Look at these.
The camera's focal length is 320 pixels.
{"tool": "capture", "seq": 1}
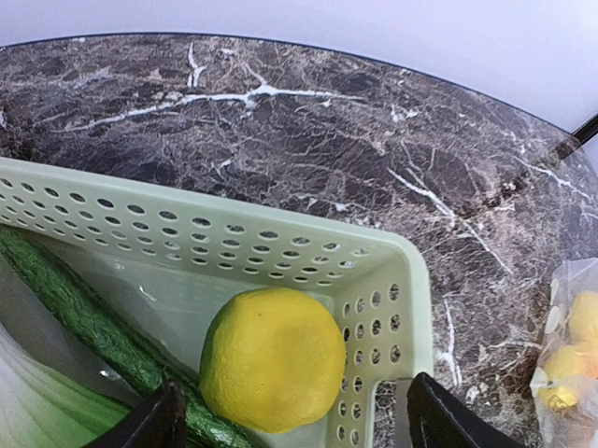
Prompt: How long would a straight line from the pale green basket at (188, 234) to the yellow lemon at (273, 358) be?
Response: approx. 68 millimeters

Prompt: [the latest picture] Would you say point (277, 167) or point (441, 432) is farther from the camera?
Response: point (277, 167)

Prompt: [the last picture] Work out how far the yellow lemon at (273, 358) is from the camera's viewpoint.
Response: approx. 131 millimeters

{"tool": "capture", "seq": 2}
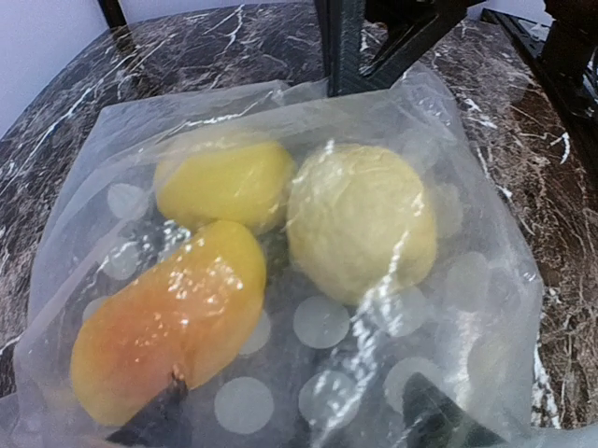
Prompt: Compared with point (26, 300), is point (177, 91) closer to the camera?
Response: no

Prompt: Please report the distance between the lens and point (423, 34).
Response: approx. 112 millimeters

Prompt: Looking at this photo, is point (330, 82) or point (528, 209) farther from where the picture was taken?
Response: point (528, 209)

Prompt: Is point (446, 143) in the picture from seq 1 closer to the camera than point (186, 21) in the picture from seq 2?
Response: yes

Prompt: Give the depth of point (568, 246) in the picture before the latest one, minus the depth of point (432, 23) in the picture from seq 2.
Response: 216 millimeters

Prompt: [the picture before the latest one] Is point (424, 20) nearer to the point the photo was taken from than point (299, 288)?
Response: no

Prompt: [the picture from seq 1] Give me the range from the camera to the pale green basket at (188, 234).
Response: approx. 144 millimeters

